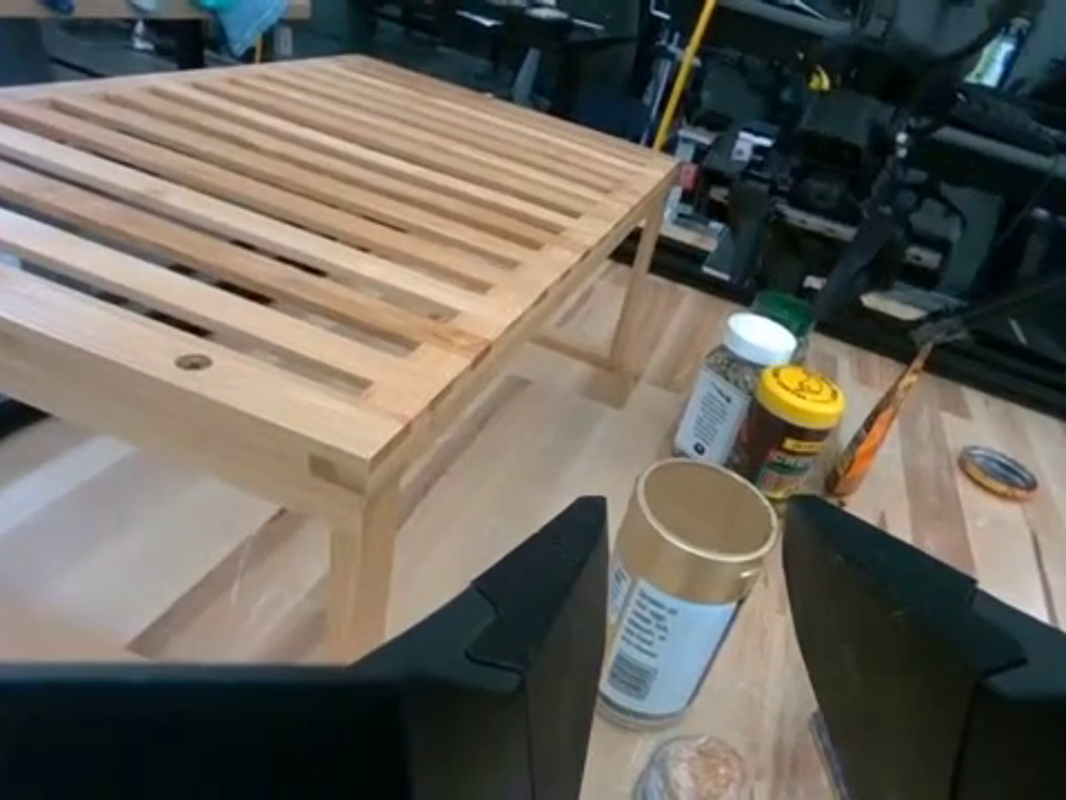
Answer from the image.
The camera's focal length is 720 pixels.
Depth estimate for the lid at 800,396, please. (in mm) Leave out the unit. 386
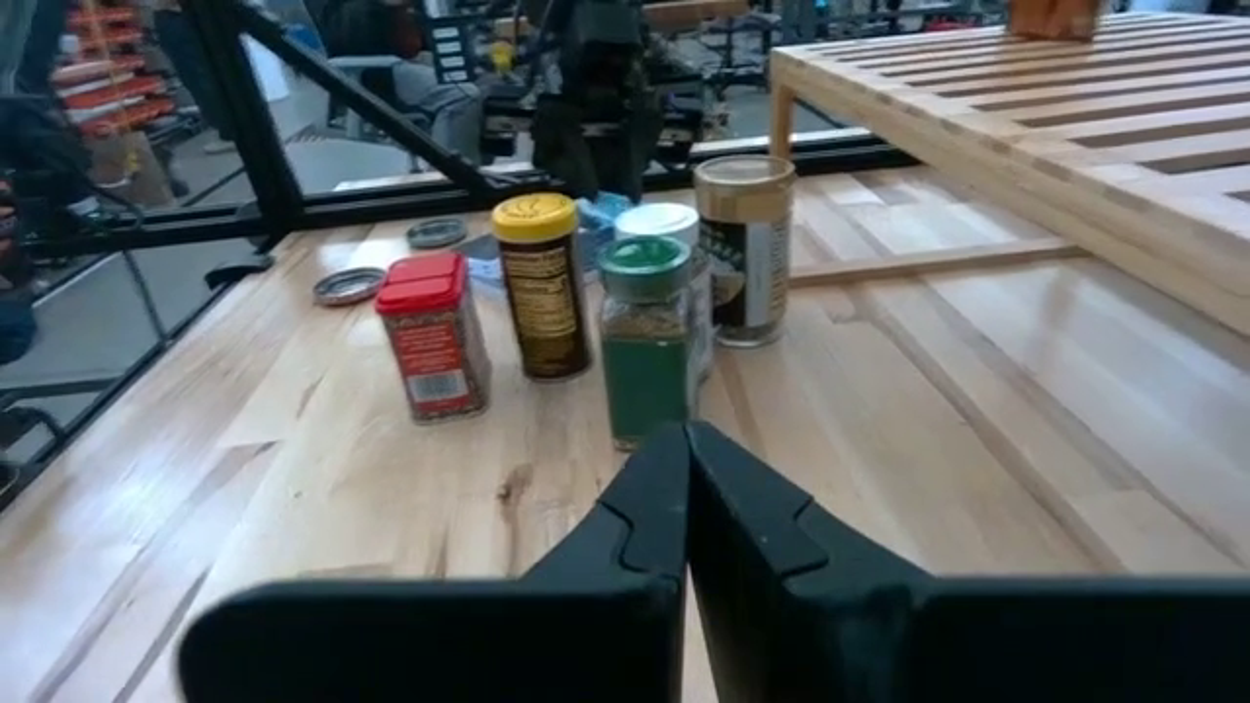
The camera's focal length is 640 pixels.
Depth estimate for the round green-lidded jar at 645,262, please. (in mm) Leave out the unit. 291
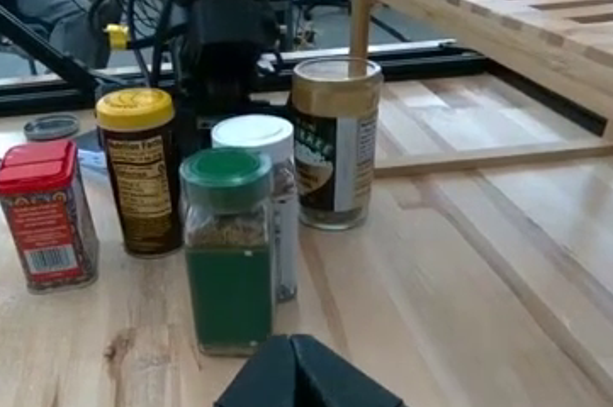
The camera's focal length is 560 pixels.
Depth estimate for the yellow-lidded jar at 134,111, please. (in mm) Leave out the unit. 336
